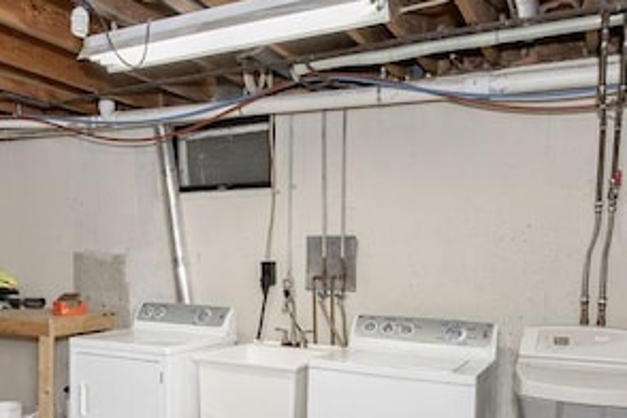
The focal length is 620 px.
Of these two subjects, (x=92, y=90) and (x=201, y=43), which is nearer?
(x=201, y=43)

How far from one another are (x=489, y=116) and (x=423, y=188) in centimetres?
44

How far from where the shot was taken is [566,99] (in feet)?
9.47

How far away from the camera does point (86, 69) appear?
10.8 ft

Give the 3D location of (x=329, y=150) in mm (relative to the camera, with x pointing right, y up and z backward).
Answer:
(66, 296, -3395)

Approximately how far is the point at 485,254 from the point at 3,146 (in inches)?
133

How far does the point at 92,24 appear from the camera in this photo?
261cm

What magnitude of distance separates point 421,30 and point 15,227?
10.1 ft

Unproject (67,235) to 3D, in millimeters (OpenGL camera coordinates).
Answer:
(-1689, -185, -4094)

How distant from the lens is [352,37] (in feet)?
8.82

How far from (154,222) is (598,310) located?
245 centimetres

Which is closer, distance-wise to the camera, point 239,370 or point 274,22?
point 274,22

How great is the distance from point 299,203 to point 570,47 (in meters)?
1.45

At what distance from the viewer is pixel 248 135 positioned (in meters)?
3.59

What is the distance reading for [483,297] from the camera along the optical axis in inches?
119

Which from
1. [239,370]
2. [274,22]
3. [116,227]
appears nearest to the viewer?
[274,22]

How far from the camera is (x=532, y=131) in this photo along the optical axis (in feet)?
9.85

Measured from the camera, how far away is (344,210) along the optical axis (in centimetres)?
335

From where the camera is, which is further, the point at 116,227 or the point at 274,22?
the point at 116,227

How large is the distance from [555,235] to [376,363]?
1048 mm

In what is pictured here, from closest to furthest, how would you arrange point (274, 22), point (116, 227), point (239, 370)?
point (274, 22) < point (239, 370) < point (116, 227)

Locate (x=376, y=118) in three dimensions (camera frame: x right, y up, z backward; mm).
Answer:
(299, 444, -3309)

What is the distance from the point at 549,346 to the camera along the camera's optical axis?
8.22ft
